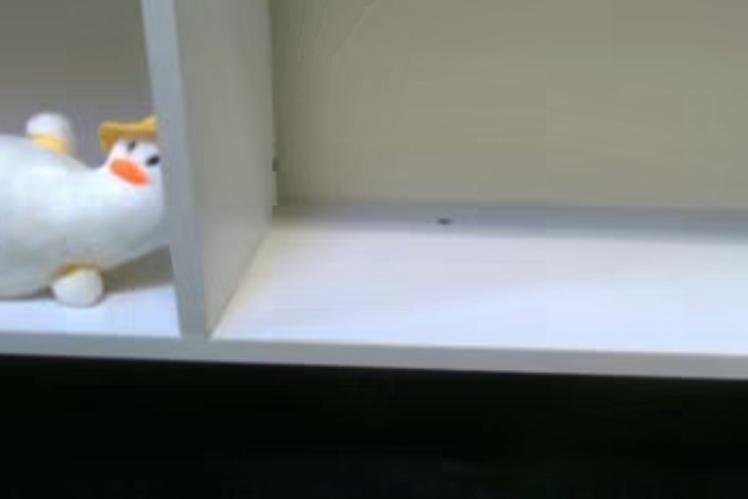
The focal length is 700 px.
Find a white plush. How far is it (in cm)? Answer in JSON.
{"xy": [46, 221], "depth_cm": 31.9}
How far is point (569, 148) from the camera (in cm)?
46.9
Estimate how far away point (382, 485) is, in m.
0.356
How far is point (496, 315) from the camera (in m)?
0.341
